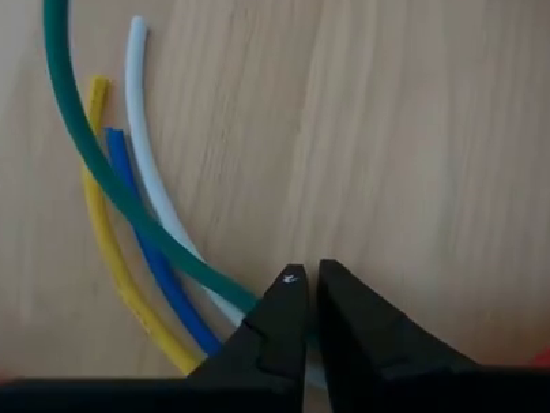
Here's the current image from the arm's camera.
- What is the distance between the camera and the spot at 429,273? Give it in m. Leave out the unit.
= 0.104
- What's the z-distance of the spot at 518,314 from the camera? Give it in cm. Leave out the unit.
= 10.2
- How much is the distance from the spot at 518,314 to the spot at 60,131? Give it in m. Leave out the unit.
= 0.123
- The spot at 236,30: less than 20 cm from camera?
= yes
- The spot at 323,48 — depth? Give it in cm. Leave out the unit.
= 11.2
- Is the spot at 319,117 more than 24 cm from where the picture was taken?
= no
